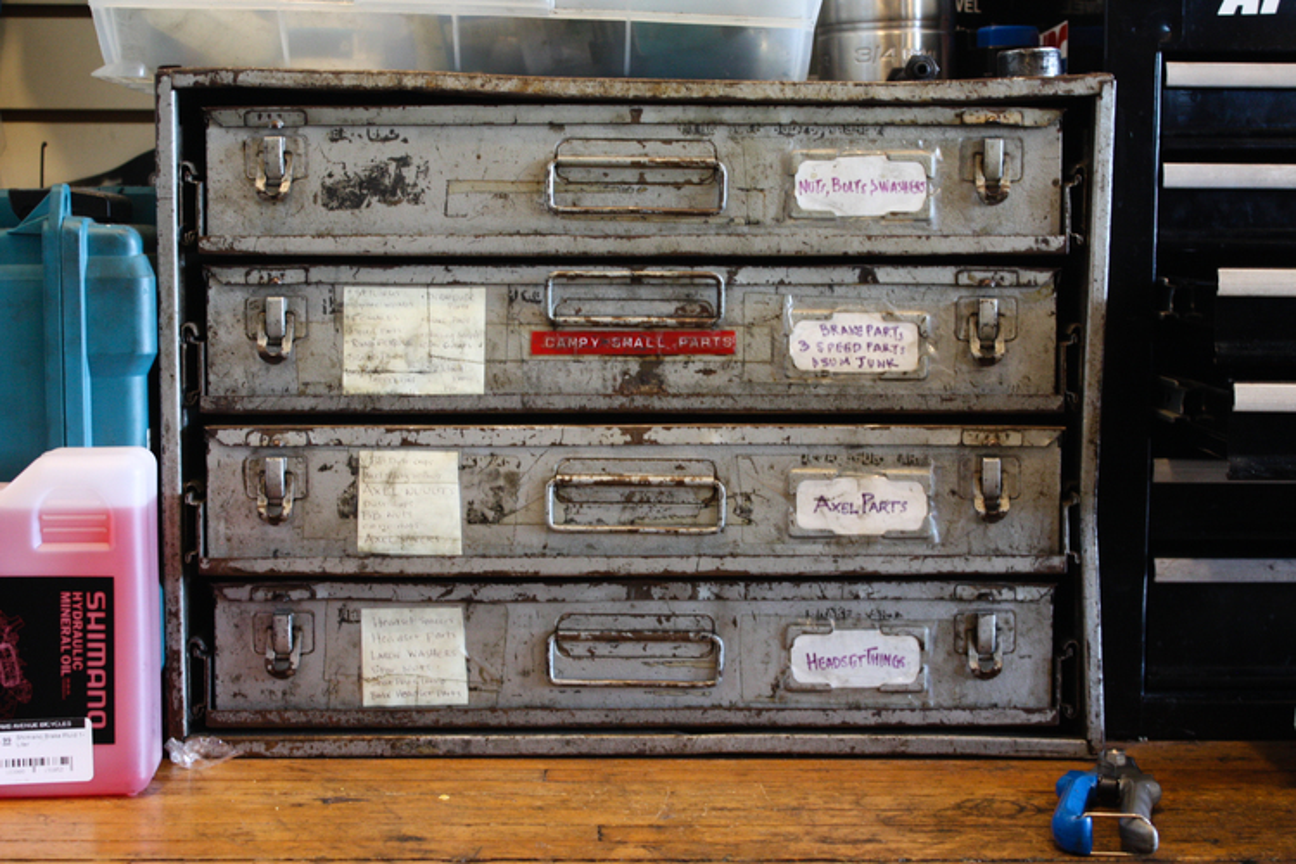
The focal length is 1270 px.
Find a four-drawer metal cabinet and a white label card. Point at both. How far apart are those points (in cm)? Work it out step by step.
Four-drawer metal cabinet: pixel (629, 415), depth ≈ 71.0 cm
White label card: pixel (413, 341), depth ≈ 68.6 cm
Offset across the image ≈ 12.3 cm
Depth offset = 71.0 - 68.6 = 2.4 cm
Straight-line distance = √(offset across the image² + depth offset²) = √(12.3² + 2.4²) = 12.5 cm
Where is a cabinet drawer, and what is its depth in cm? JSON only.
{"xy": [631, 501], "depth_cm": 69.1}
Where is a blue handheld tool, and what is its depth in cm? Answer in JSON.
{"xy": [1106, 794], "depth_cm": 63.8}
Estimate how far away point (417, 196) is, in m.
0.682
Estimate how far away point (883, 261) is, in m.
0.698
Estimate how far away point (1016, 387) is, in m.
0.690
